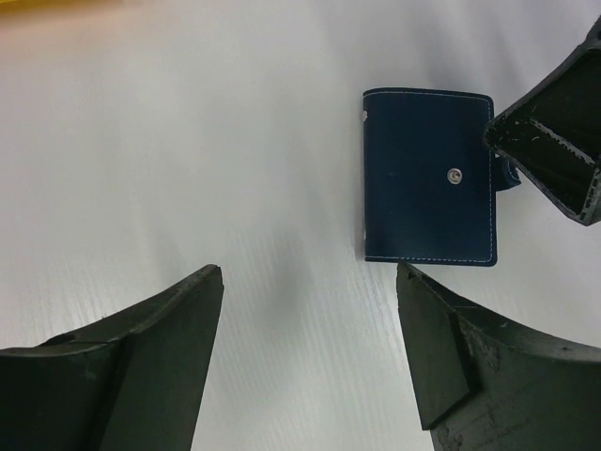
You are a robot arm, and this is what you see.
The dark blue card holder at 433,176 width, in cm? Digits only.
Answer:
9
